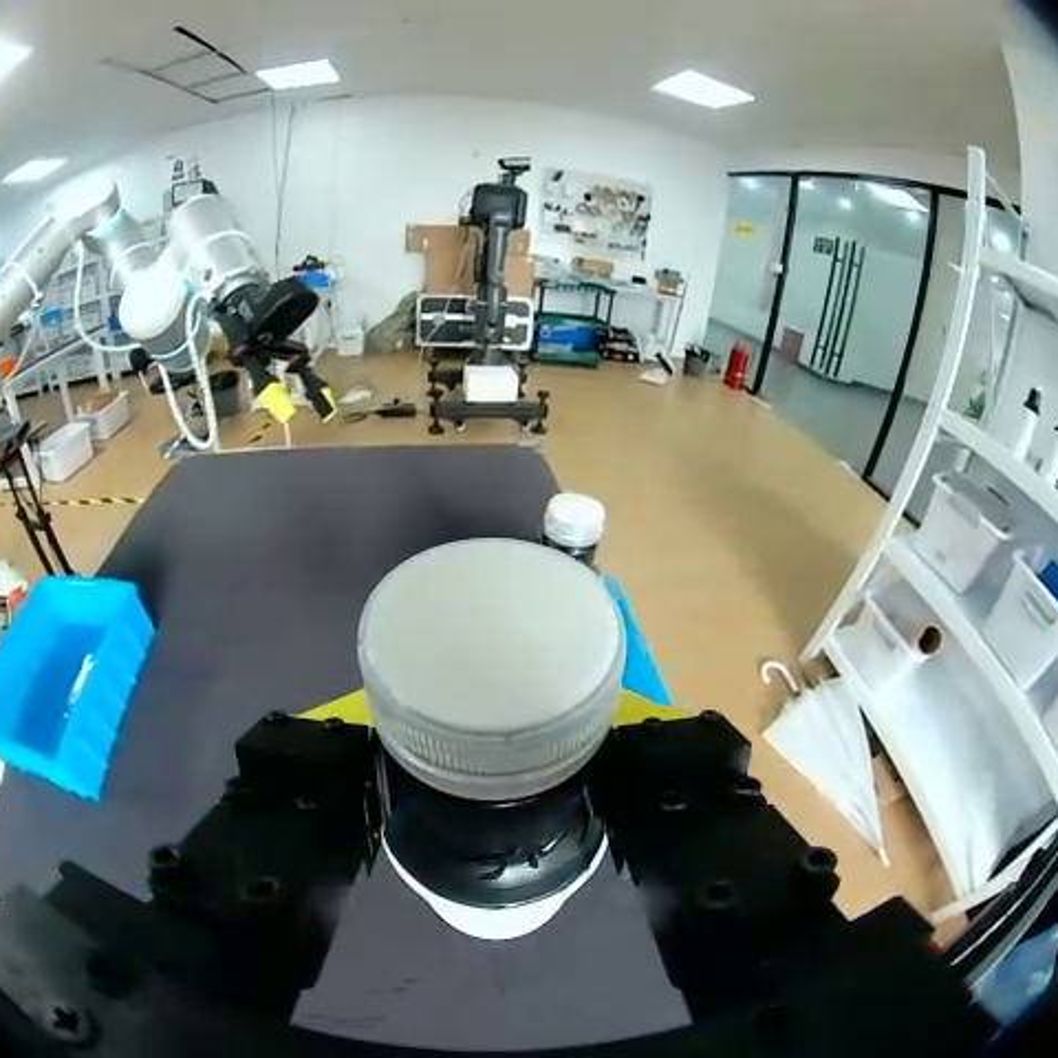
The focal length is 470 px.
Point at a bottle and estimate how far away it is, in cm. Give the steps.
Location: (571, 516)
Endpoints: (545, 520), (603, 535)
Apparent size = sqrt((603 - 545)**2 + (535 - 520)**2) = 60 px
Actual size ~ 4.0 cm
Distance = focal length * actual size / apparent size = 470 * 4.0 / 60 = 31.3 cm
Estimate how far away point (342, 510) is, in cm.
62.5
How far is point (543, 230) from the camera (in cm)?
371.7
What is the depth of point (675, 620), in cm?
159.3
